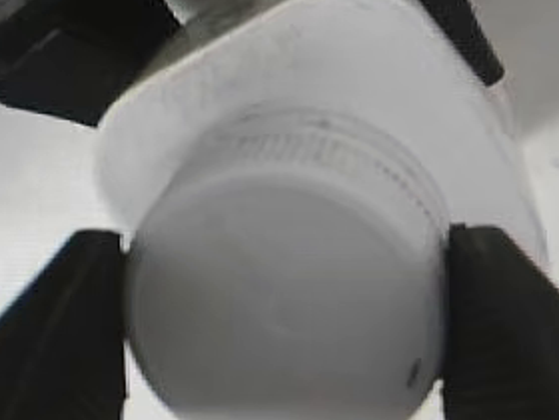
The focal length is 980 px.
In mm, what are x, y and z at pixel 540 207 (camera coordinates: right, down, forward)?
(63, -1, 238)

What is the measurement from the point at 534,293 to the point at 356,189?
23mm

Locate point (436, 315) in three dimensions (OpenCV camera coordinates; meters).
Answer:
(0.018, 0.012, 0.114)

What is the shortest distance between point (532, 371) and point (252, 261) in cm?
3.8

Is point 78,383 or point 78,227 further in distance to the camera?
point 78,227

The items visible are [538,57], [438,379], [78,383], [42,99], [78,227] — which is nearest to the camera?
[78,383]

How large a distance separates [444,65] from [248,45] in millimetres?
28

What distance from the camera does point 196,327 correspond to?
0.386 feet

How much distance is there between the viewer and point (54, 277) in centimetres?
10.5

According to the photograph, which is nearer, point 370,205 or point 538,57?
point 370,205

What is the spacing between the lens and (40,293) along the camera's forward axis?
0.102 m

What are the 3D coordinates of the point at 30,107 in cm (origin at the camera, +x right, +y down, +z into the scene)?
(-4.5, -1.9, 17.7)

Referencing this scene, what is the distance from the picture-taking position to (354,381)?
117 mm

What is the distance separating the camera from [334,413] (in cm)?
11.9

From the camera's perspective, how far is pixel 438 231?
0.393 ft

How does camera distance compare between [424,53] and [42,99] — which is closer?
[424,53]

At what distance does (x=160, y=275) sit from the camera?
11.7 cm

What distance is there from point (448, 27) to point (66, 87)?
0.071 m

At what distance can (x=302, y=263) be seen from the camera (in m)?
0.114

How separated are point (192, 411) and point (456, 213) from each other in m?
0.046

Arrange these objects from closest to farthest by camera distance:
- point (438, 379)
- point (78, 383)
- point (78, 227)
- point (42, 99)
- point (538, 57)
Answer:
point (78, 383) < point (438, 379) < point (42, 99) < point (538, 57) < point (78, 227)

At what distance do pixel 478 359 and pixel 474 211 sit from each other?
4.0 cm

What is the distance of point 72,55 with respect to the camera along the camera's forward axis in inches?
6.70
